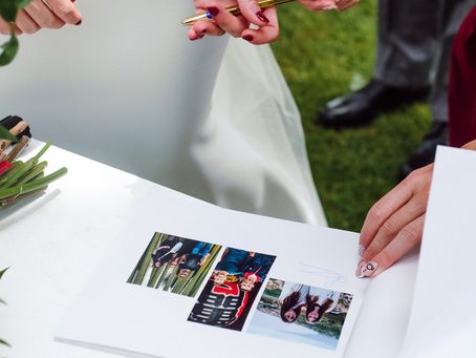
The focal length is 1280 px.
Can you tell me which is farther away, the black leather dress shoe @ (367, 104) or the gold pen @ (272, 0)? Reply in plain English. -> The black leather dress shoe is the farther one.
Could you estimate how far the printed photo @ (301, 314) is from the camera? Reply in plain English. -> That's 3.1 ft.
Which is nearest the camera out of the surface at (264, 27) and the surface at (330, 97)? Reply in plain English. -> The surface at (264, 27) is in front.
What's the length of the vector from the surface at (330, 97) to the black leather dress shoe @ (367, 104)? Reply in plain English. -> Straight line: 0.3 ft.
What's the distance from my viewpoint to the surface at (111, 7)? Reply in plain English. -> 4.2 ft or so.
